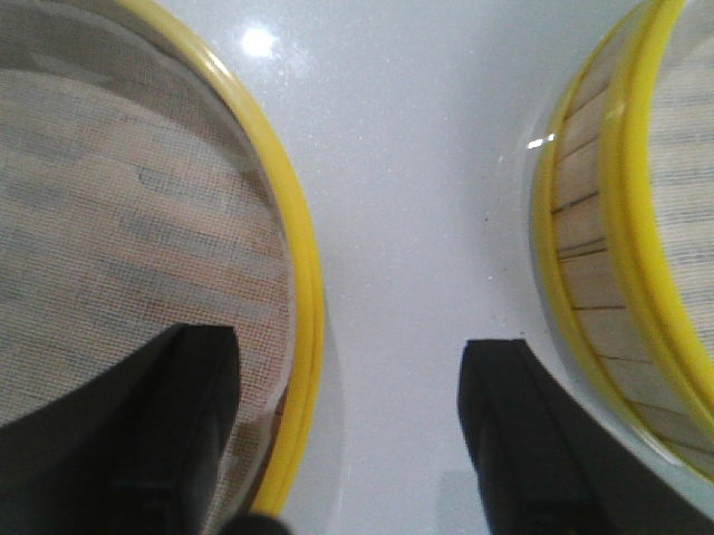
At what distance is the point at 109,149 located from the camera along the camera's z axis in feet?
0.598

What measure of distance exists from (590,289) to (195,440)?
14.2cm

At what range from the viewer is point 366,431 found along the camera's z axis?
202 millimetres

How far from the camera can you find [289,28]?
22.5 centimetres

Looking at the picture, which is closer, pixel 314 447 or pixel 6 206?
pixel 6 206

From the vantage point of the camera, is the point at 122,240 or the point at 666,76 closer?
the point at 122,240

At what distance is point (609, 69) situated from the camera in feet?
0.585

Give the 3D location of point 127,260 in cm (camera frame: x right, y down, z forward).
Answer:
(-7.4, 0.6, 17.7)

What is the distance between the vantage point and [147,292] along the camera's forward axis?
0.176m

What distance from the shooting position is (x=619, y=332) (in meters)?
0.172

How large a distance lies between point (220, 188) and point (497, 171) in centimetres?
11.0

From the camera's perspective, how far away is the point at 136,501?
0.073 metres

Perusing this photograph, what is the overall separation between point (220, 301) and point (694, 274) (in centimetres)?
16.1

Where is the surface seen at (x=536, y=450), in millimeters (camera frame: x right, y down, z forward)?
(26, 31, 81)

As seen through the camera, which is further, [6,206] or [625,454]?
[6,206]

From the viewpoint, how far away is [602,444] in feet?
0.264

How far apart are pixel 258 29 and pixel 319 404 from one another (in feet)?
0.493

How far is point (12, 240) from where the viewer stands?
0.579 ft

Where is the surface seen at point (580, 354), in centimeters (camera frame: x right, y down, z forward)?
(8.2, 4.1, 20.2)

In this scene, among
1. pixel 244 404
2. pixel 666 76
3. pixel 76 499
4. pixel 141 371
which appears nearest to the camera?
pixel 76 499

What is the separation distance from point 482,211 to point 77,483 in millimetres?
177

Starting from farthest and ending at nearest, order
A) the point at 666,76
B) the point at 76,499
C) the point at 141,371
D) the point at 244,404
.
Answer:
the point at 666,76 > the point at 244,404 > the point at 141,371 > the point at 76,499

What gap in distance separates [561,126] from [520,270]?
5.7 centimetres
